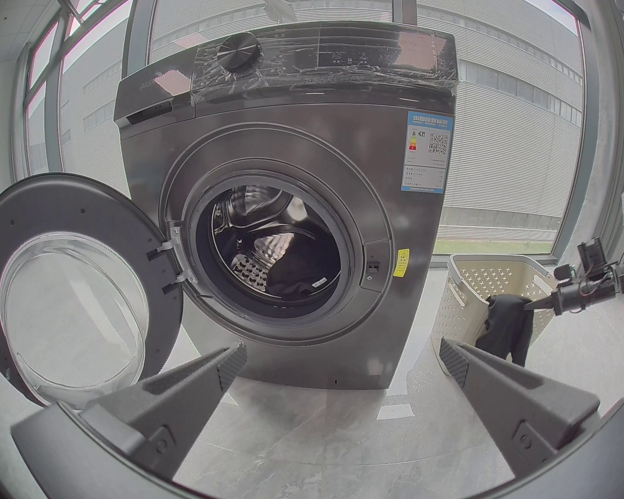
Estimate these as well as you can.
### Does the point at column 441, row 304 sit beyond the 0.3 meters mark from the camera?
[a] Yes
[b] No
a

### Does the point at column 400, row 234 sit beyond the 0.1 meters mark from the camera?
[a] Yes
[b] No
a

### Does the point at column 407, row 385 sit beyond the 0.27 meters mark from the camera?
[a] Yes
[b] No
a

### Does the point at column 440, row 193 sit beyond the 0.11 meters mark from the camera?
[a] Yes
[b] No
a

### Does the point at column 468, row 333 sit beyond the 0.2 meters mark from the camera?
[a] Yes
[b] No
a

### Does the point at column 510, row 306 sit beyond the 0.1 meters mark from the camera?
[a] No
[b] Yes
b

